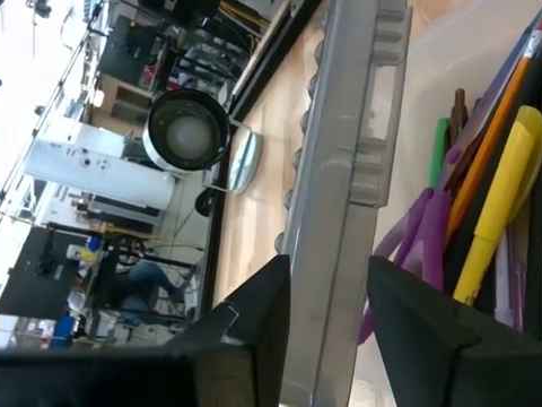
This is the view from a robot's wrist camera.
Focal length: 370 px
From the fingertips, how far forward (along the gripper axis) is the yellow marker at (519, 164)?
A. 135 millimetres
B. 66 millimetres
B
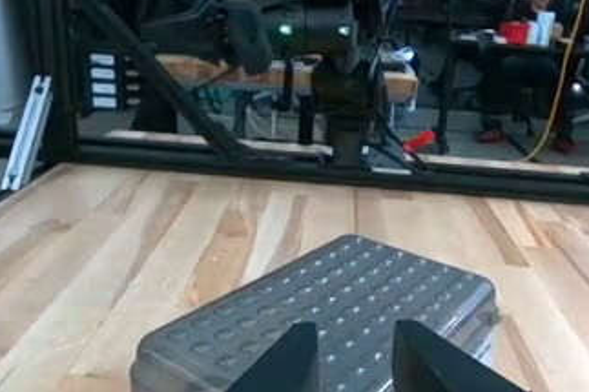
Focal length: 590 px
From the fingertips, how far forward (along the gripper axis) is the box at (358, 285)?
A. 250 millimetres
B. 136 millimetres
A
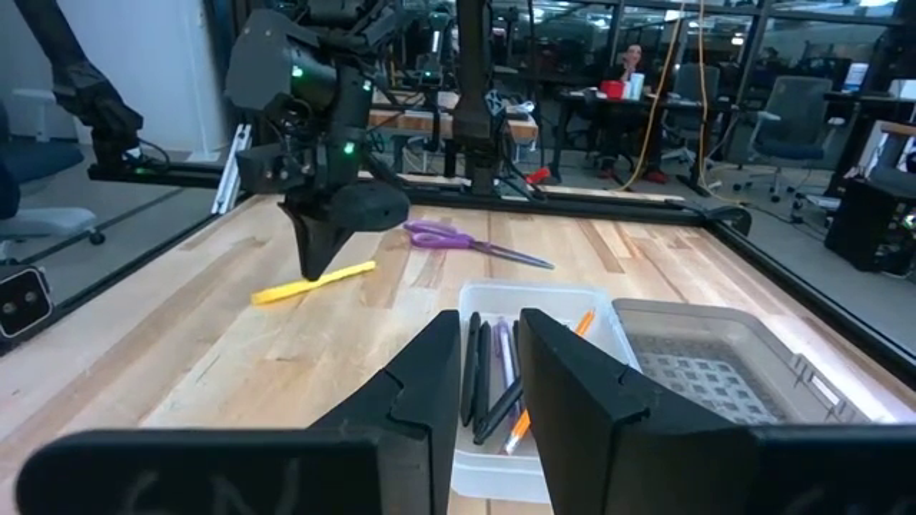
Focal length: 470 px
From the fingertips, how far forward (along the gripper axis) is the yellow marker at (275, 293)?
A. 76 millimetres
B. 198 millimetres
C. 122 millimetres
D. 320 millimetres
D
